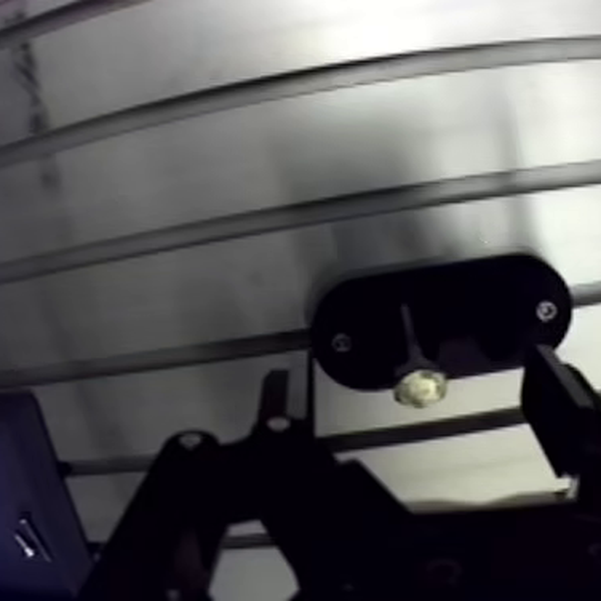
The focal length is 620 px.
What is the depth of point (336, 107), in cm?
22.0
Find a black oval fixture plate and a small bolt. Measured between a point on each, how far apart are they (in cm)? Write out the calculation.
Black oval fixture plate: at (473, 301), depth ~ 23.1 cm
Small bolt: at (547, 309), depth ~ 22.7 cm
Difference in the image plane ~ 3.0 cm
Depth difference = 23.1 - 22.7 = 0.4 cm
Total distance = sqrt(difference in the image plane**2 + depth difference**2) = sqrt(3.0**2 + 0.4**2) = 3.0 cm
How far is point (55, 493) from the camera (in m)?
0.272
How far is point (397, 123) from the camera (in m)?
0.220
